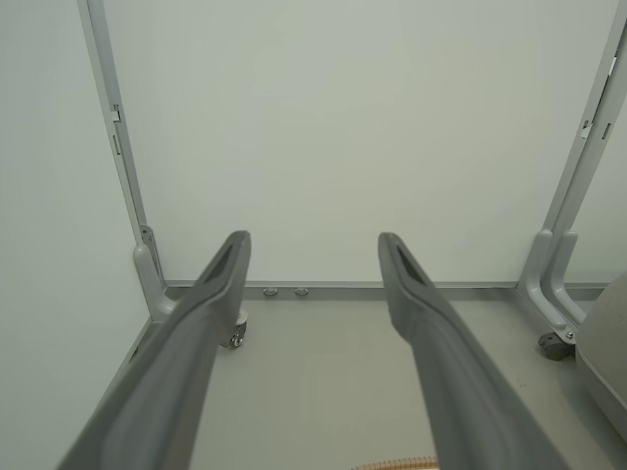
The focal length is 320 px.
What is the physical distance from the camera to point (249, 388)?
24.90 inches

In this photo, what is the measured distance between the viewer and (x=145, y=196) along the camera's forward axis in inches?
26.54

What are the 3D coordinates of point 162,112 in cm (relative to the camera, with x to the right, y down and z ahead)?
(-28.7, -23.4, 59.5)

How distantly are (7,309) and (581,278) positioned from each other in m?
1.154

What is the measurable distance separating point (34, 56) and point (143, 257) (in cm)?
36.4

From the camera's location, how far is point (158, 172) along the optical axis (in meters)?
0.651

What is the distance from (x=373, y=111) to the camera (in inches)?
24.43

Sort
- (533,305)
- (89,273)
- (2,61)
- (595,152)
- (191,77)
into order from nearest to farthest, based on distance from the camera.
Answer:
(2,61), (89,273), (191,77), (595,152), (533,305)

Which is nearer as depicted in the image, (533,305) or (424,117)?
(424,117)

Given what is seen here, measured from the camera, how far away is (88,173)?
1.509 ft

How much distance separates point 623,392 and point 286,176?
0.689 metres

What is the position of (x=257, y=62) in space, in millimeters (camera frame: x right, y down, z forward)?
(-101, -311, 566)

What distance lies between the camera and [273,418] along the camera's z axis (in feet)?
1.910

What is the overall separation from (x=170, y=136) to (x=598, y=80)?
2.805 ft

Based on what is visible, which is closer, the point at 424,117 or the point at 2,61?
the point at 2,61

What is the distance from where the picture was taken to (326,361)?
69.6 cm

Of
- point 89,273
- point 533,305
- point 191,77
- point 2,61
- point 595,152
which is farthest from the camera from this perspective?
point 533,305

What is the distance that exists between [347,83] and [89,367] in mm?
646

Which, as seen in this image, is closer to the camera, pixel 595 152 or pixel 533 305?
pixel 595 152

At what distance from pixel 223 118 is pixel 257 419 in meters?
0.563

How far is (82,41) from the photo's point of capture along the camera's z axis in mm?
425

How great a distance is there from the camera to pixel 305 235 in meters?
0.746

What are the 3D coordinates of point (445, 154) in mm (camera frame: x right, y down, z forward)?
(274, -168, 670)
